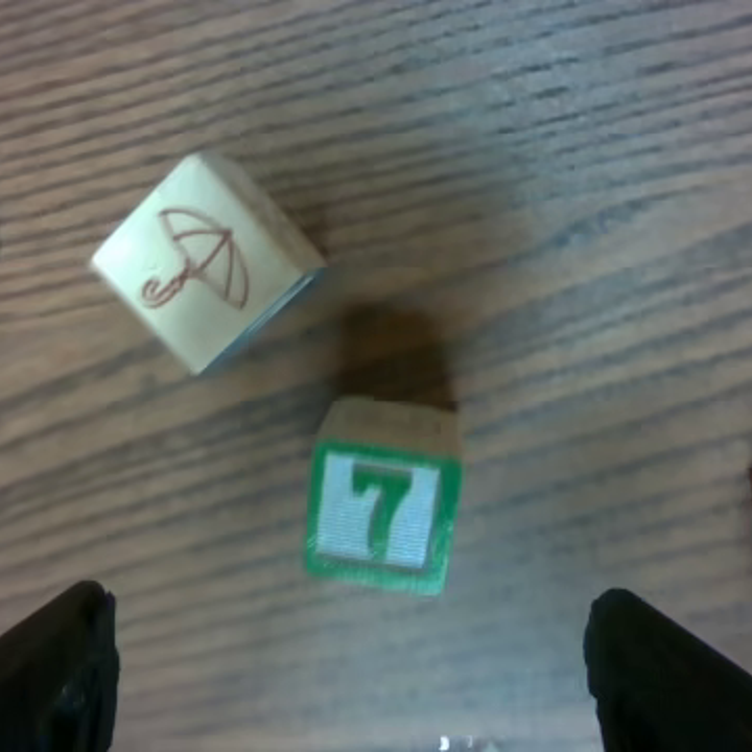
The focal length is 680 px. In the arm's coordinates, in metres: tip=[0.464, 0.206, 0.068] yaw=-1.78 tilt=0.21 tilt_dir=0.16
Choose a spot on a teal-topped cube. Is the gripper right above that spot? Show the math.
Teal-topped cube: pixel (385, 489)
Going straight down, the gripper lands at: (384, 506)
Error right in the image ≈ 0.000 m
Error up in the image ≈ 0.003 m
Image right, in the arm's axes = (cos(yaw), sin(yaw)) = (cos(-1.78), sin(-1.78)) = (-0.208, -0.978)
Image up, in the arm's axes = (-sin(yaw), cos(yaw)) = (0.978, -0.208)
Move = error right * image right + error up * image up = 0.000 * (-0.208, -0.978) + 0.003 * (0.978, -0.208) = (0.003, -0.001) m
Goal = tip + move = (0.464, 0.206) + (0.003, -0.001) = (0.467, 0.205) m
Distance to move = sqrt(0.003^2 + (-0.001)^2) = 0.003 m
Lined up (within 0.02 m)? 0.003 < 0.02, so yes
